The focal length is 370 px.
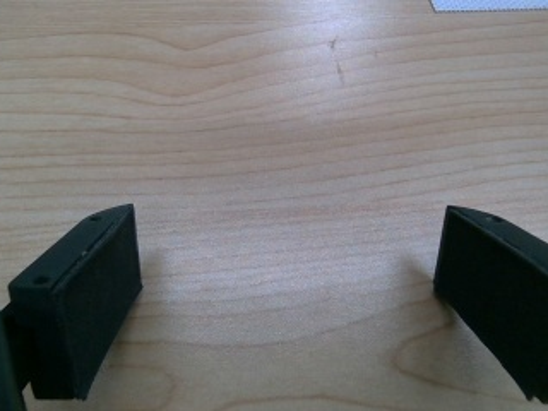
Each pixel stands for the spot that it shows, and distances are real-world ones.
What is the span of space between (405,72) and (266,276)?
9.5 centimetres

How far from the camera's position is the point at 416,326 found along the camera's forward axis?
0.10m

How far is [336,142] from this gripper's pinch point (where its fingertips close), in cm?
3.5

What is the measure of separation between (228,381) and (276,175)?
6.0 centimetres

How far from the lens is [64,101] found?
0.13 meters

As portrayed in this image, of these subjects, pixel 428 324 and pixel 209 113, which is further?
pixel 209 113

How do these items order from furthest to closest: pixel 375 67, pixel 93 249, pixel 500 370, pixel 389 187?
pixel 375 67 → pixel 389 187 → pixel 500 370 → pixel 93 249

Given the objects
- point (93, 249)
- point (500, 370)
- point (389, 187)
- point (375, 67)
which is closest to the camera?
point (93, 249)

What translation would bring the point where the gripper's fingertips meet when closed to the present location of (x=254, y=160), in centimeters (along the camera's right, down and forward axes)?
(-1.0, -2.2, 0.6)

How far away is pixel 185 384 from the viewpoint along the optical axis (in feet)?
0.29

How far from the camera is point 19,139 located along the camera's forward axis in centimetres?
12.0

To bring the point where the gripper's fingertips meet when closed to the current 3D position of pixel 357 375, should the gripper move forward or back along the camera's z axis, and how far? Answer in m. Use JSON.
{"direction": "back", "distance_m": 0.023}

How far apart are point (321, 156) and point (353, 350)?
59 mm

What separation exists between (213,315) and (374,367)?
4.2 cm

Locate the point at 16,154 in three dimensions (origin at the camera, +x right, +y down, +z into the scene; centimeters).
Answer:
(-8.5, -1.7, 11.7)

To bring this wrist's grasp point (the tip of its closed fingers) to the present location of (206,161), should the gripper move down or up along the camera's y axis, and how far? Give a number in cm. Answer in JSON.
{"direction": "up", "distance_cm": 2.2}

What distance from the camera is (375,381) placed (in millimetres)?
91

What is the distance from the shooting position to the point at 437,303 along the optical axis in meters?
0.10

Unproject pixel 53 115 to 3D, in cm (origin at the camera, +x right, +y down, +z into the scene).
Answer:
(-7.7, -3.1, 12.5)

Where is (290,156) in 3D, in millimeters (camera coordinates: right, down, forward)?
(5, -16, 121)

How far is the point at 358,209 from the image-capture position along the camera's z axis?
0.371ft

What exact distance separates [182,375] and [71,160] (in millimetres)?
76

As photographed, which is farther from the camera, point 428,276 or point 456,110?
point 456,110

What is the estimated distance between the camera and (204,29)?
0.15 metres

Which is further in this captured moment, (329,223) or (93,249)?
(329,223)

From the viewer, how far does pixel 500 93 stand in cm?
13.8

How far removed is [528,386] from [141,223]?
0.318 ft
